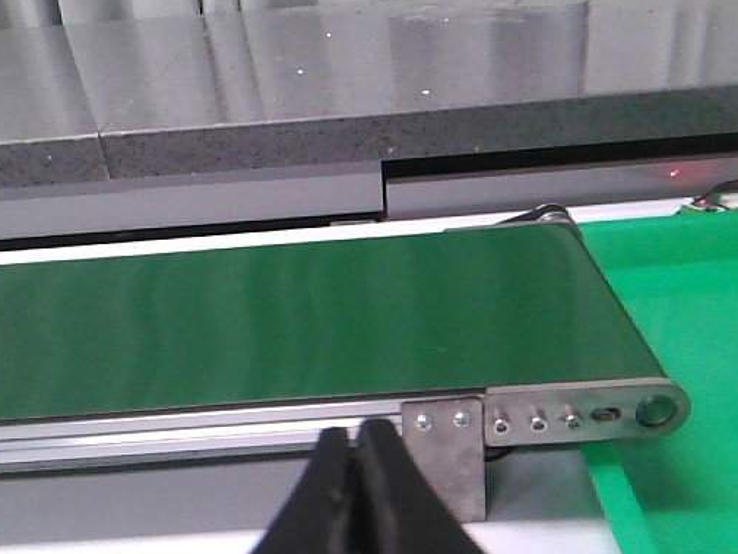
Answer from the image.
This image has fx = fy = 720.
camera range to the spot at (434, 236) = 421 mm.
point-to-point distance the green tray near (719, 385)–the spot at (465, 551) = 362 mm.
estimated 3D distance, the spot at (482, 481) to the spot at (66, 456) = 178 mm.
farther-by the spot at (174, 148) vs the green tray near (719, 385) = 178 mm.
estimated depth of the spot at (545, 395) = 291 mm.
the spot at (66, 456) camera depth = 303 mm.
